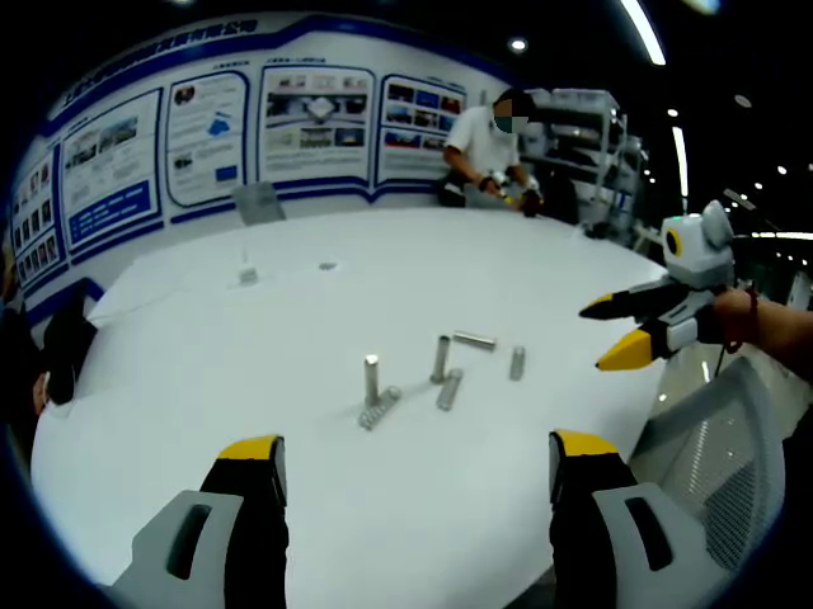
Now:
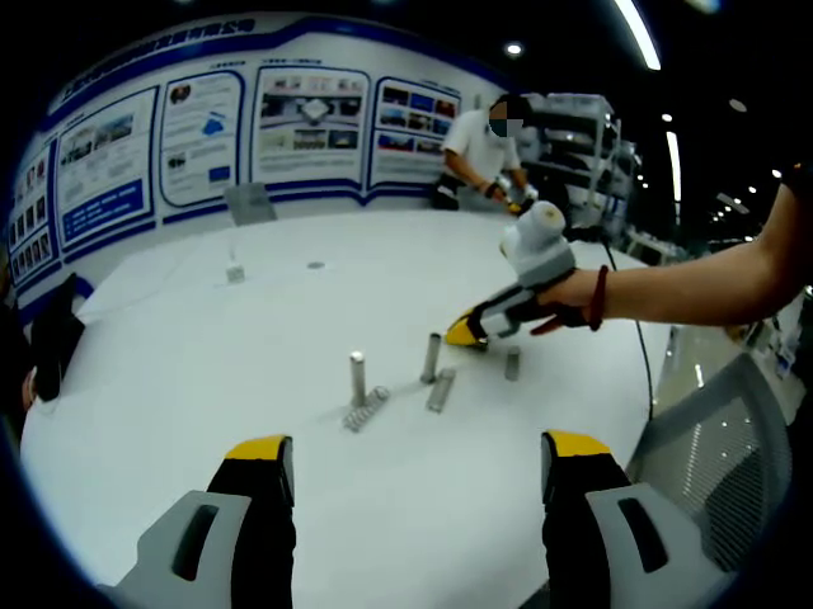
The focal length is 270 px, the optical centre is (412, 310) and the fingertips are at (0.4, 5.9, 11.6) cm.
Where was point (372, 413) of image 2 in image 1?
[385, 412]
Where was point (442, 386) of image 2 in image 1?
[451, 385]
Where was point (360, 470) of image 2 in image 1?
[373, 466]
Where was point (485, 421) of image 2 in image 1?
[492, 420]
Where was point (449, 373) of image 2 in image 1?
[457, 373]
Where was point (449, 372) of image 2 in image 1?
[457, 372]
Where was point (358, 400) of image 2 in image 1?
[372, 399]
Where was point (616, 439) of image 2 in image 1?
[619, 437]
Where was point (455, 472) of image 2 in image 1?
[463, 468]
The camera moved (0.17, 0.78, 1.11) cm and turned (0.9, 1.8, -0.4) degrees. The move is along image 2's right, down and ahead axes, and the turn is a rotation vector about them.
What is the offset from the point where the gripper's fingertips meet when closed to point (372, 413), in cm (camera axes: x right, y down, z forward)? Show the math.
Same point in image 1: (385, 412)
Lens distortion: small
With the camera's turn undone = (385, 412) rotated by (-0.9, -1.8, 0.4) degrees = (375, 417)
Shift in y = 417 - 413 = 4 px, too small to triangulate
Depth by eye: about 23.5 cm
Right of the camera: about -3.7 cm
Down from the camera: about 9.6 cm
From the fingertips = (right, down, depth) - fingertips = (-3.7, 9.6, 23.5) - (0.4, 5.9, 11.6) = (-4.1, 3.7, 11.9) cm
Between the fingers? no
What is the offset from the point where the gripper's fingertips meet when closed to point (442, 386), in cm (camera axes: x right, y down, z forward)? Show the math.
Same point in image 1: (451, 385)
Lens distortion: small
With the camera's turn undone = (451, 385) rotated by (-0.9, -1.8, 0.4) degrees = (442, 390)
Shift in y = 390 - 386 = 4 px, too small to triangulate
Depth by eye: about 26.5 cm
Right of the camera: about 3.1 cm
Down from the camera: about 7.7 cm
From the fingertips = (right, down, depth) - fingertips = (3.1, 7.7, 26.5) - (0.4, 5.9, 11.6) = (2.7, 1.8, 14.9) cm
Between the fingers? no
